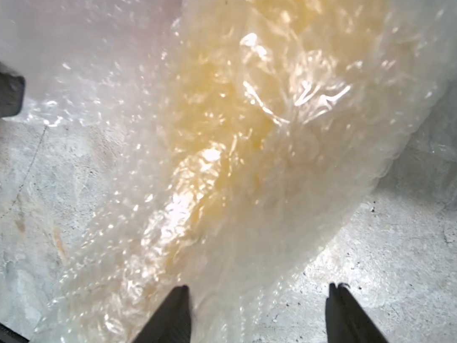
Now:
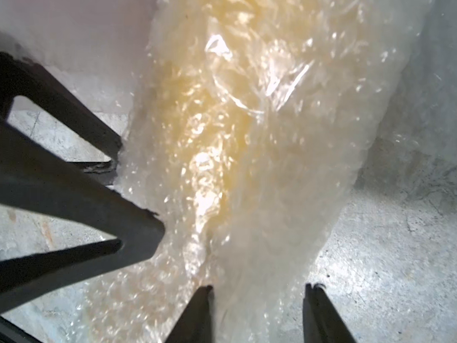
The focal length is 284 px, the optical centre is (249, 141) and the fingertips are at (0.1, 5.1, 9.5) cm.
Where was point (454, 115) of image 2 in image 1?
out of view
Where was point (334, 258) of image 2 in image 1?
[366, 270]
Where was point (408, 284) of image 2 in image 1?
[444, 297]
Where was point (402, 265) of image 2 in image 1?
[438, 277]
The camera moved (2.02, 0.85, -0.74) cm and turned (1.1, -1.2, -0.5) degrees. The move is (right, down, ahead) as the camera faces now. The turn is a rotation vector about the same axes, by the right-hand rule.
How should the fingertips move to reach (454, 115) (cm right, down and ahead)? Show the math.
Match in image 1: out of view, so can't triangulate
Depth ≈ 14.3 cm
Right of the camera = (x - centre x) * depth / focal length = (454 - 249) * 14.3 / 284 = 10.3 cm
Down from the camera = (y - centre y) * depth / focal length = (115 - 141) * 14.3 / 284 = -1.3 cm
From the fingertips = (right, down, depth) - fingertips = (10.3, -1.3, 14.3) - (0.1, 5.1, 9.5) = (10.2, -6.4, 4.8) cm
If I closed now, would that point be between the fingertips? no
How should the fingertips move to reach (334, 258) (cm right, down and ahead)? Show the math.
Match in image 1: (366, 270)
Lens distortion: small
Corrected for the turn = (366, 270) rotated by (-1.1, 1.2, 0.5) degrees = (373, 279)
Parallax in x = 373 - 334 = 39 px
Pixels from centre = 373 - 249 = 124 px
Depth = (focal length * move right - pixels from centre * move ahead) / parallax = (284 * 2.02 - 124 * (-0.74)) / 39 = (573.68 - (-91.76)) / 39 = 665.44 / 39 = 17.1 cm
Right of the camera ≈ 5.1 cm
Down from the camera ≈ 6.5 cm
From the fingertips = (right, down, depth) - fingertips = (5.1, 6.5, 17.1) - (0.1, 5.1, 9.5) = (5.0, 1.4, 7.6) cm
If I closed now, would that point be between the fingertips? no
